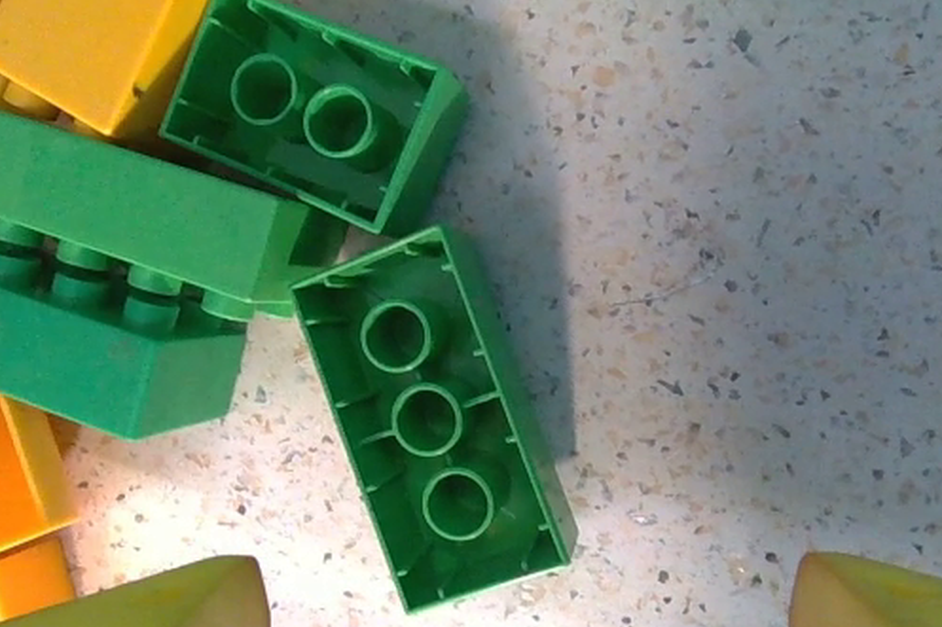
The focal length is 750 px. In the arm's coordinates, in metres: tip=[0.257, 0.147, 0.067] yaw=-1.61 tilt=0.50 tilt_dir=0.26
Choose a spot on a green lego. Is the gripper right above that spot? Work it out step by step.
Green lego: pixel (334, 116)
Spot straight below the gripper: (561, 518)
Offset right in the picture ≈ -0.041 m
Offset up in the picture ≈ 0.073 m
Picture right, in the arm's axes = (cos(yaw), sin(yaw)) = (cos(-1.61), sin(-1.61)) = (-0.039, -0.999)
Picture up, in the arm's axes = (-sin(yaw), cos(yaw)) = (0.999, -0.039)
Move = offset right × picture right + offset up × picture up = -0.041 × (-0.039, -0.999) + 0.073 × (0.999, -0.039) = (0.075, 0.038) m
New position = tip + move = (0.257, 0.147) + (0.075, 0.038) = (0.332, 0.185) m
Length of the move = √(0.075² + 0.038²) = 0.084 m
Lined up (within 0.02 m)? 0.084 ≥ 0.02, so no
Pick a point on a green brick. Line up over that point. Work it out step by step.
Green brick: pixel (127, 362)
Spot straight below the gripper: (561, 518)
Offset right in the picture ≈ -0.076 m
Offset up in the picture ≈ 0.028 m
Picture right, in the arm's axes = (cos(yaw), sin(yaw)) = (cos(-1.61), sin(-1.61)) = (-0.039, -0.999)
Picture up, in the arm's axes = (-sin(yaw), cos(yaw)) = (0.999, -0.039)
Move = offset right × picture right + offset up × picture up = -0.076 × (-0.039, -0.999) + 0.028 × (0.999, -0.039) = (0.031, 0.075) m
New position = tip + move = (0.257, 0.147) + (0.031, 0.075) = (0.288, 0.222) m
Length of the move = √(0.031² + 0.075²) = 0.081 m
Already lined up (within 0.02 m)? 0.081 ≥ 0.02, so no
